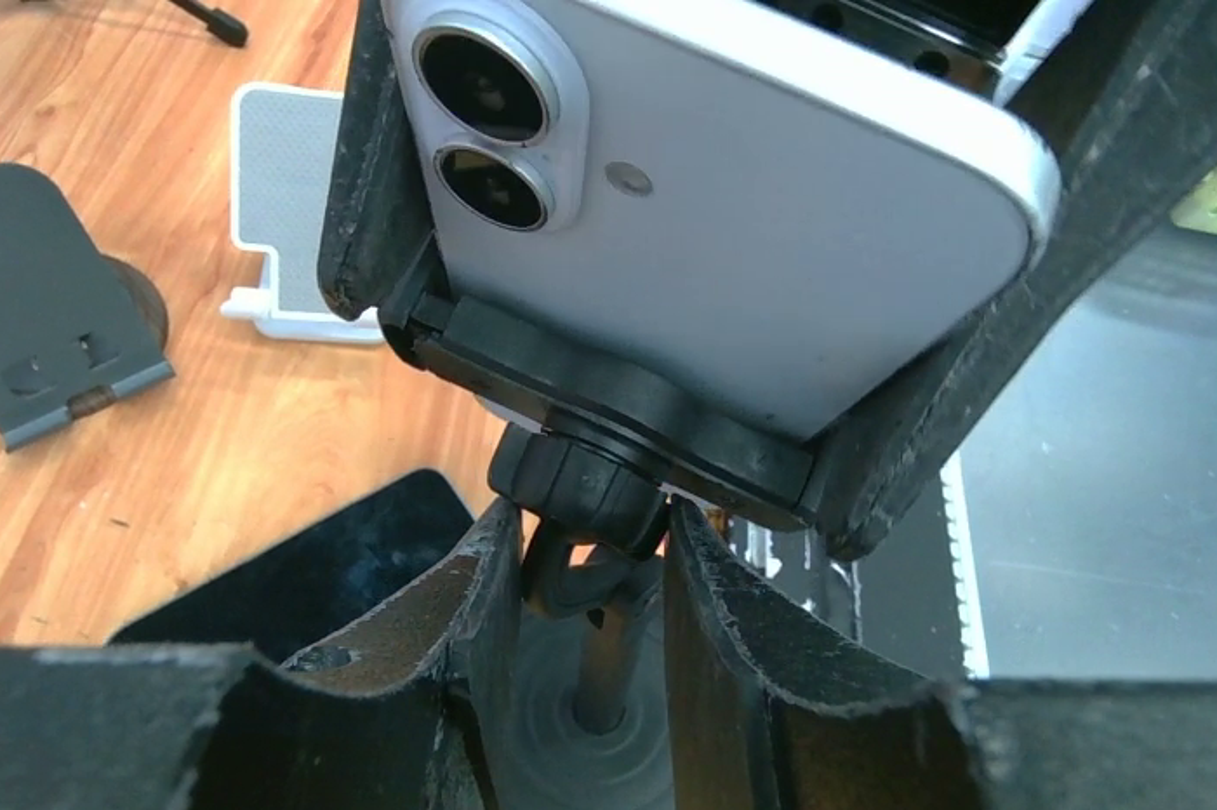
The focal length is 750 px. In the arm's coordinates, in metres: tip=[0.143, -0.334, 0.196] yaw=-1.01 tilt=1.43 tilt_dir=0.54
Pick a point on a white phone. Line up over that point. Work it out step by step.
White phone: pixel (758, 209)
Where the gripper would land: (596, 511)
Offset right in the image ≈ 0.006 m
Offset up in the image ≈ 0.000 m
Image right, in the arm's axes = (cos(yaw), sin(yaw)) = (cos(-1.01), sin(-1.01)) = (0.532, -0.847)
Image up, in the arm's axes = (-sin(yaw), cos(yaw)) = (0.847, 0.532)
Move = offset right × image right + offset up × image up = 0.006 × (0.532, -0.847) + 0.000 × (0.847, 0.532) = (0.003, -0.005) m
Goal = tip + move = (0.143, -0.334) + (0.003, -0.005) = (0.146, -0.339) m
Distance to move = √(0.003² + (-0.005)²) = 0.006 m
Lined up to begin with (within 0.02 m)? 0.006 < 0.02, so yes
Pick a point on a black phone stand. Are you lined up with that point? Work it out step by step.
Black phone stand: pixel (619, 409)
Where the gripper would land: (596, 511)
Offset right in the image ≈ -0.002 m
Offset up in the image ≈ -0.001 m
Image right, in the arm's axes = (cos(yaw), sin(yaw)) = (cos(-1.01), sin(-1.01)) = (0.532, -0.847)
Image up, in the arm's axes = (-sin(yaw), cos(yaw)) = (0.847, 0.532)
Move = offset right × image right + offset up × image up = -0.002 × (0.532, -0.847) + (-0.001) × (0.847, 0.532) = (-0.002, 0.001) m
Goal = tip + move = (0.143, -0.334) + (-0.002, 0.001) = (0.141, -0.333) m
Distance to move = √((-0.002)² + 0.001²) = 0.002 m
Lined up (within 0.02 m)? 0.002 < 0.02, so yes
